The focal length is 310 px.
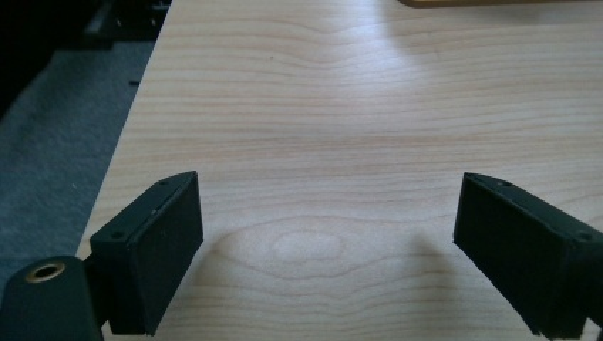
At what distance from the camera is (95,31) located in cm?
124.9

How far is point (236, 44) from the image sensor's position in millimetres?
166

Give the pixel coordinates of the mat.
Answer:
[491,3]

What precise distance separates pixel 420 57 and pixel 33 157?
117.9 centimetres

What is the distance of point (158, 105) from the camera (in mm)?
144

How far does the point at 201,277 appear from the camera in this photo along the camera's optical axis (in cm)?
10.5

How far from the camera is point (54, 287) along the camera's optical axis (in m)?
0.055

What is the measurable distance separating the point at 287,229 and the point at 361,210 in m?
0.028

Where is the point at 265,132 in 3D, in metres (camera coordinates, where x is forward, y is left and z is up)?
(0.134, 0.016, 0.017)

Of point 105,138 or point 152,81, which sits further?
point 105,138

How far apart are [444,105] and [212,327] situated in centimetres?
13.1

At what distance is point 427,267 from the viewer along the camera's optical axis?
0.344 feet

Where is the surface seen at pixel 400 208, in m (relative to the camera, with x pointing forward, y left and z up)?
(0.116, -0.037, -0.014)

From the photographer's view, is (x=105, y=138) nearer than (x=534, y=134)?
No

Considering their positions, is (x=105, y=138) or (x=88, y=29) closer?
(x=105, y=138)

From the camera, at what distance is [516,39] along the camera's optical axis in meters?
0.167

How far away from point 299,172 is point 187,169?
0.046 meters

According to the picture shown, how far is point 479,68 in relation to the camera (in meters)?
0.154
